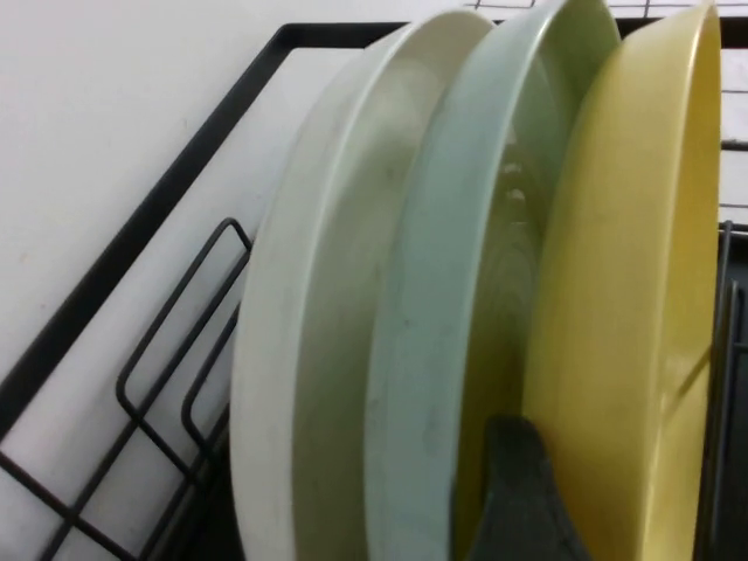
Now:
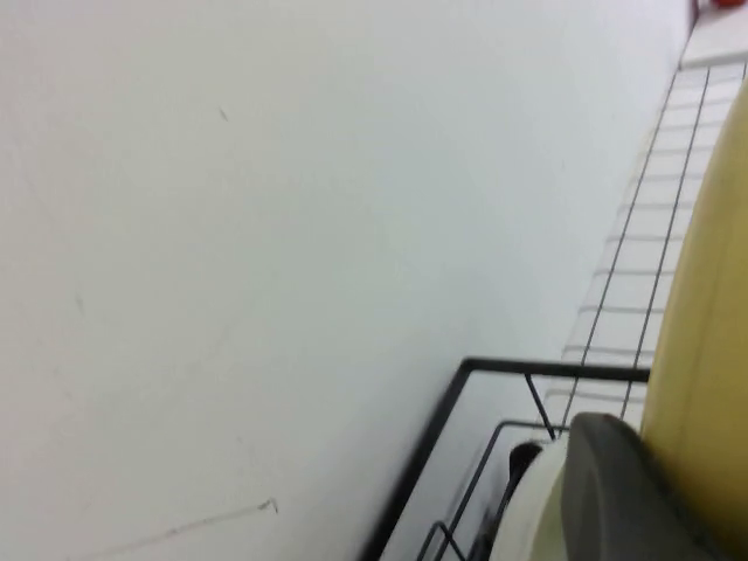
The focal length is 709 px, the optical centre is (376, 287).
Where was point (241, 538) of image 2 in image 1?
out of view
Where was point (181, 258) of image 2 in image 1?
out of view
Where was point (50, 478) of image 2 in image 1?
out of view
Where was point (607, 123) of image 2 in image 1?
out of view
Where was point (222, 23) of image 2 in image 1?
out of view
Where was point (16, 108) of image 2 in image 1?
out of view
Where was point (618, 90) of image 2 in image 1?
out of view
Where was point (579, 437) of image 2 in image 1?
on the gripper
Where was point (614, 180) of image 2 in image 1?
out of view
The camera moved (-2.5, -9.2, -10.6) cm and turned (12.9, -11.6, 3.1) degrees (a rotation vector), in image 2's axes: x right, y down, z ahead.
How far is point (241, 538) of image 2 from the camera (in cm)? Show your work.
Match in image 1: out of view, so can't triangulate
Depth by eye ≈ 31.7 cm
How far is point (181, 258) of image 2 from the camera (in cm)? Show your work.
Match in image 1: out of view, so can't triangulate
Depth by eye ≈ 28.2 cm
